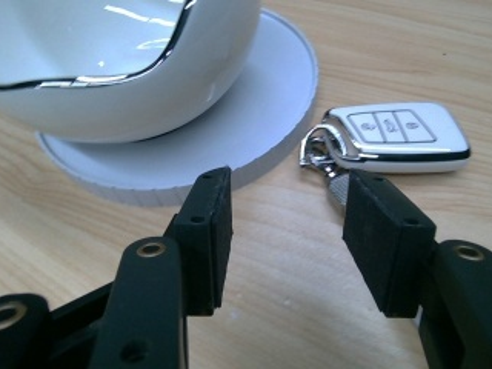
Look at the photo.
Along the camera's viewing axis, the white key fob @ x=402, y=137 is 6.2in out.
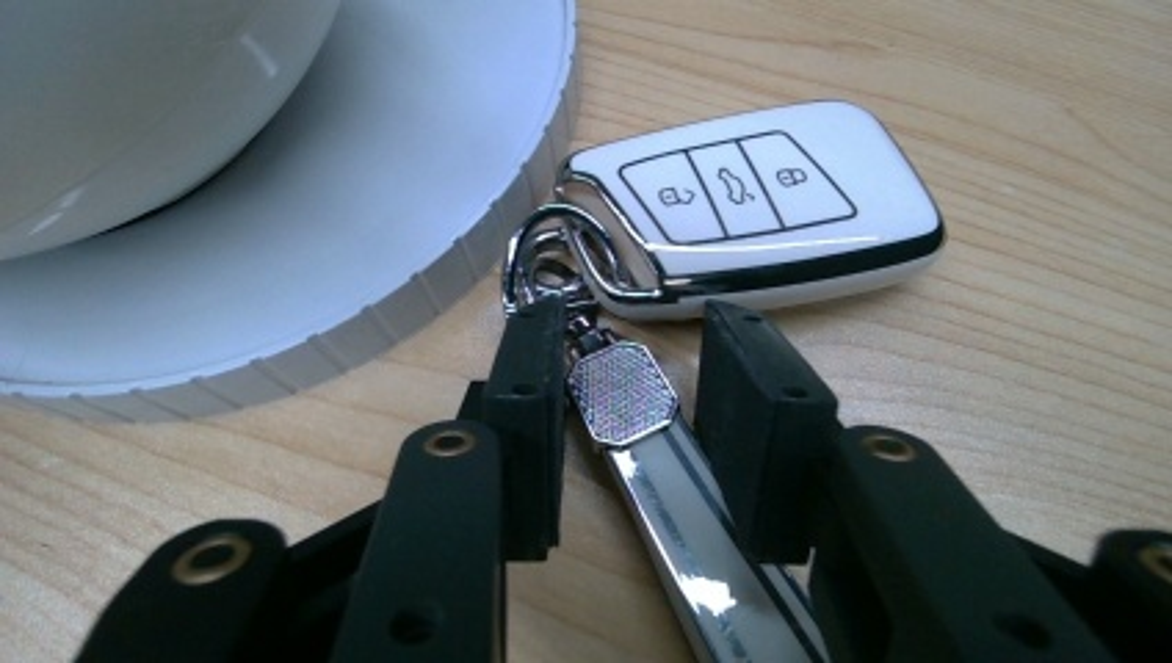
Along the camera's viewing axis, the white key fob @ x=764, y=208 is 4.2in out.
